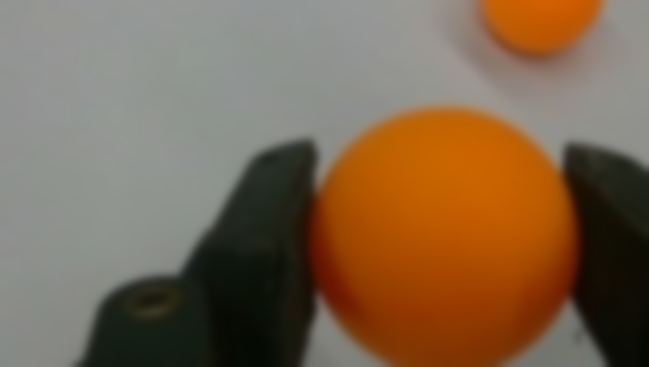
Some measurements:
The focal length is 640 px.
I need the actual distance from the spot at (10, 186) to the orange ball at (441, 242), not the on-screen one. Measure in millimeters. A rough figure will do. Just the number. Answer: 144
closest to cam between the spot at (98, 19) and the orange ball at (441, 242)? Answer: orange ball at (441, 242)
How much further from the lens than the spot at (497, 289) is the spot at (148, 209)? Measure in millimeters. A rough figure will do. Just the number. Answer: 103
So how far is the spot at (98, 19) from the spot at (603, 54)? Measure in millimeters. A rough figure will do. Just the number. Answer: 167
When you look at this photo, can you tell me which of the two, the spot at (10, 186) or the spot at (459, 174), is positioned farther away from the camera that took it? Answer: spot at (10, 186)
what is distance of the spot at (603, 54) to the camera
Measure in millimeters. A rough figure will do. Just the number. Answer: 210
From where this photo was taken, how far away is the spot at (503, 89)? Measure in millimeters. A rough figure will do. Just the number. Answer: 201
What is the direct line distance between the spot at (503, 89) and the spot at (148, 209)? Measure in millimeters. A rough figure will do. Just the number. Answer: 114
